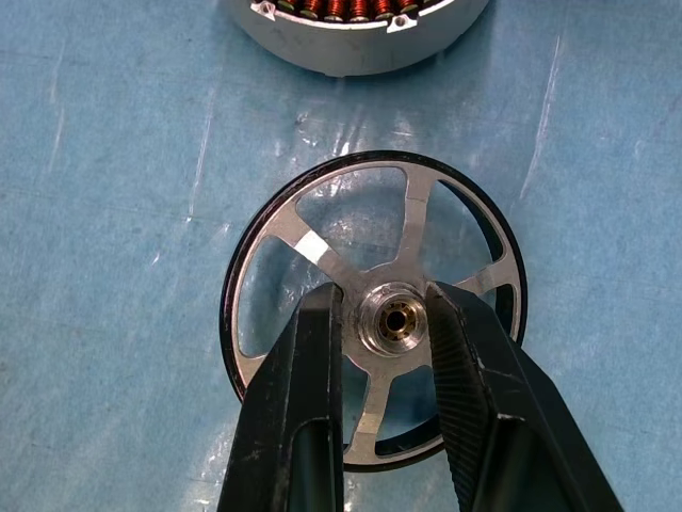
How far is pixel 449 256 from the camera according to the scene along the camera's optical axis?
0.444ft

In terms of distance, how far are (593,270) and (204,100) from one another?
0.139 m

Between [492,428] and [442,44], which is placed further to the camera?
[442,44]

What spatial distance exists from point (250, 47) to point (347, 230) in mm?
69

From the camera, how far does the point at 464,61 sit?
0.456 feet

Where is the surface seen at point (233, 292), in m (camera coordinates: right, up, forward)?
(-0.024, -0.009, 0.100)

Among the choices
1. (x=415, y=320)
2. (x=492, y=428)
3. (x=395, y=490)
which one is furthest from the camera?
(x=395, y=490)

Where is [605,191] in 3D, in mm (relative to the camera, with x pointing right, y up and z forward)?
(88, 20, 137)

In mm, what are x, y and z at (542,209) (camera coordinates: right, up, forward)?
(67, 14, 137)

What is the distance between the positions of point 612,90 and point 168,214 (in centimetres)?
15.2

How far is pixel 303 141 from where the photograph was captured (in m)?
0.138

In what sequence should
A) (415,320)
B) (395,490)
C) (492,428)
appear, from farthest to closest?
(395,490) > (415,320) > (492,428)

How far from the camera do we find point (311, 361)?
0.230 ft

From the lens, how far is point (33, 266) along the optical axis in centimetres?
13.7

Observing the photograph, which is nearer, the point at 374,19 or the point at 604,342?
the point at 374,19

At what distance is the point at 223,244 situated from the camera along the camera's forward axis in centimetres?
13.6

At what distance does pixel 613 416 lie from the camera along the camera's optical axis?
134 mm

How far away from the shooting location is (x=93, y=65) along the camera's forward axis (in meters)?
0.141

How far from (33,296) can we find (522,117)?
0.561ft

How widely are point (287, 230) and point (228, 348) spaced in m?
0.032

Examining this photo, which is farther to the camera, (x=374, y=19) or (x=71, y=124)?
(x=71, y=124)

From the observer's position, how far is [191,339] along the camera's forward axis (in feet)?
0.441

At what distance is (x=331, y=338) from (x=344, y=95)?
9.2 centimetres
